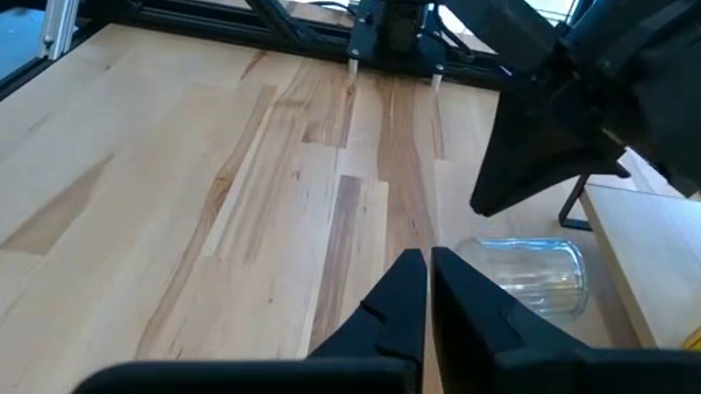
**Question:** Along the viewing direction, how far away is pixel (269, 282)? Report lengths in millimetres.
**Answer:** 311

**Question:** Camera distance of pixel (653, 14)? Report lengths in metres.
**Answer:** 0.177

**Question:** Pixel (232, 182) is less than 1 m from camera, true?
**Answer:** yes

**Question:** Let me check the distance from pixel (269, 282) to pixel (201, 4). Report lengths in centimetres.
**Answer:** 44.9

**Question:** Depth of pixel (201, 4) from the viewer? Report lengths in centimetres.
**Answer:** 59.9

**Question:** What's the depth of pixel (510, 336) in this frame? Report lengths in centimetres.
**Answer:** 6.2

